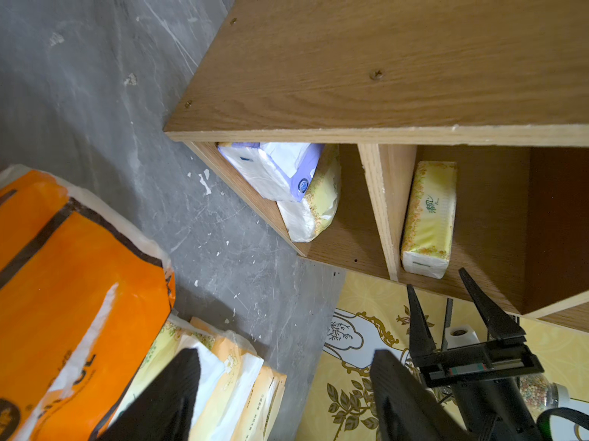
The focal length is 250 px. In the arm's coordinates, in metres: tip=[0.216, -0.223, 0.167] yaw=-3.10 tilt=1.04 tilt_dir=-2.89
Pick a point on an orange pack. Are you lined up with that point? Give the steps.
Orange pack: pixel (45, 285)
Going straight down, the gripper lands at: (144, 294)
Gap right in the image ≈ -0.038 m
Gap up in the image ≈ 0.025 m
Image right, in the arm's axes = (cos(yaw), sin(yaw)) = (cos(-3.10), sin(-3.10)) = (-0.999, -0.042)
Image up, in the arm's axes = (-sin(yaw), cos(yaw)) = (0.042, -0.999)
Move = gap right · image right + gap up · image up = -0.038 · (-0.999, -0.042) + 0.025 · (0.042, -0.999) = (0.039, -0.023) m
New position = tip + move = (0.216, -0.223) + (0.039, -0.023) = (0.255, -0.246) m
Length of the move = √(0.039² + (-0.023)²) = 0.045 m
Lined up (within 0.02 m)? 0.045 ≥ 0.02, so no
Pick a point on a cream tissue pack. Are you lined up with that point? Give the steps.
Cream tissue pack: pixel (431, 206)
Going straight down, the gripper lands at: (144, 294)
Gap right in the image ≈ 0.291 m
Gap up in the image ≈ -0.001 m
Image right, in the arm's axes = (cos(yaw), sin(yaw)) = (cos(-3.10), sin(-3.10)) = (-0.999, -0.042)
Image up, in the arm's axes = (-sin(yaw), cos(yaw)) = (0.042, -0.999)
Move = gap right · image right + gap up · image up = 0.291 · (-0.999, -0.042) + (-0.001) · (0.042, -0.999) = (-0.291, -0.011) m
New position = tip + move = (0.216, -0.223) + (-0.291, -0.011) = (-0.075, -0.234) m
Length of the move = √((-0.291)² + (-0.011)²) = 0.291 m
Lined up (within 0.02 m)? 0.291 ≥ 0.02, so no
